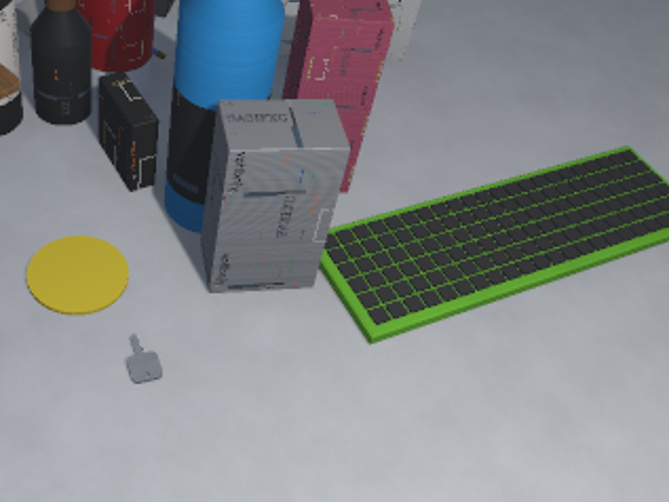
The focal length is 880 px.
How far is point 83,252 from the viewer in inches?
31.53

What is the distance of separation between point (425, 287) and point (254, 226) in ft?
0.61

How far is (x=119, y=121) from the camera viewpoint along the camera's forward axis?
830 millimetres

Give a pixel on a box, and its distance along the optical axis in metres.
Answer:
[127,131], 0.819 metres

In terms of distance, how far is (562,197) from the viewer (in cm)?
96.6

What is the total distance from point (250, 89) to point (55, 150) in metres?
0.27

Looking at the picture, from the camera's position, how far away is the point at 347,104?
83.5cm

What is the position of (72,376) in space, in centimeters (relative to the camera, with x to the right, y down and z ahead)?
(-21.6, 10.4, 71.8)

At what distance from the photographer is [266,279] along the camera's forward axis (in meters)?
0.81

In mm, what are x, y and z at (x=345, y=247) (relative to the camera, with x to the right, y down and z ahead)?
(10, -3, 852)

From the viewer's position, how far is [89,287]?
775 millimetres

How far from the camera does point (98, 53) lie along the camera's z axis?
907 millimetres

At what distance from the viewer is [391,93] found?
1.06 meters

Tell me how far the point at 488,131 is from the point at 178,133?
418mm
